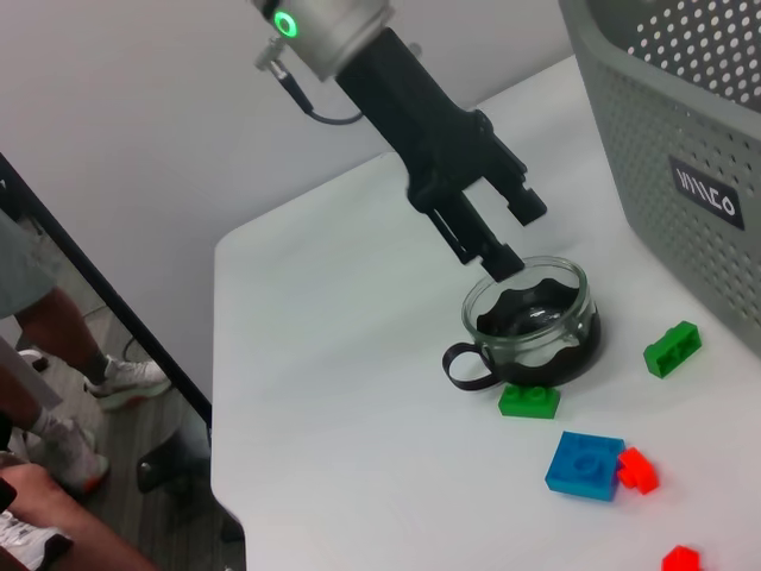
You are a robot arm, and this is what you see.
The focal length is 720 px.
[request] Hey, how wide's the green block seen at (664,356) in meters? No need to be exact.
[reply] Approx. 0.02 m.
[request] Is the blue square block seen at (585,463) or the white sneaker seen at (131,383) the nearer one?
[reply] The blue square block.
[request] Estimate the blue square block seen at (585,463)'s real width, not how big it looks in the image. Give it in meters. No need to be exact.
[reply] Approx. 0.03 m.
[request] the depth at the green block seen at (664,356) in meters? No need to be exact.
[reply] Approx. 0.39 m.
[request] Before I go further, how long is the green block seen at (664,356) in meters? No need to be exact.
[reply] Approx. 0.03 m.
